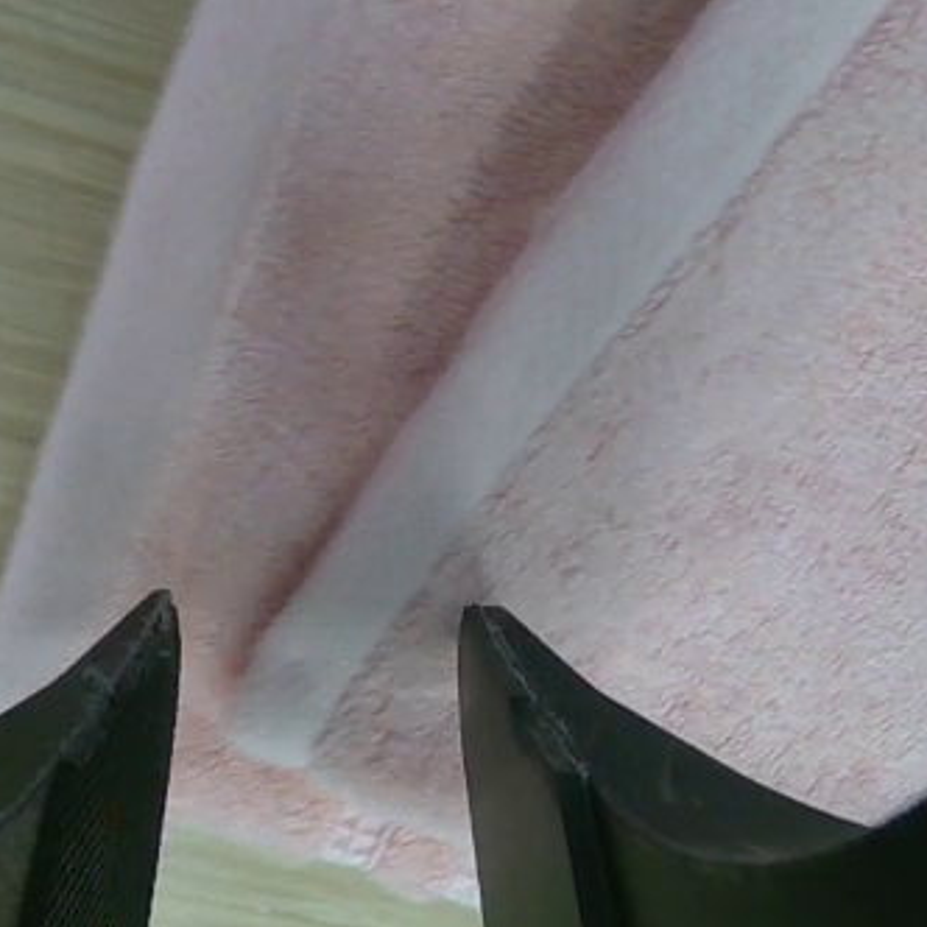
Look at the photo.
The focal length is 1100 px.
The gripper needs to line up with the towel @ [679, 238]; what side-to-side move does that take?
4.6 centimetres to the right

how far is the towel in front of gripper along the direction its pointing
3.5 centimetres

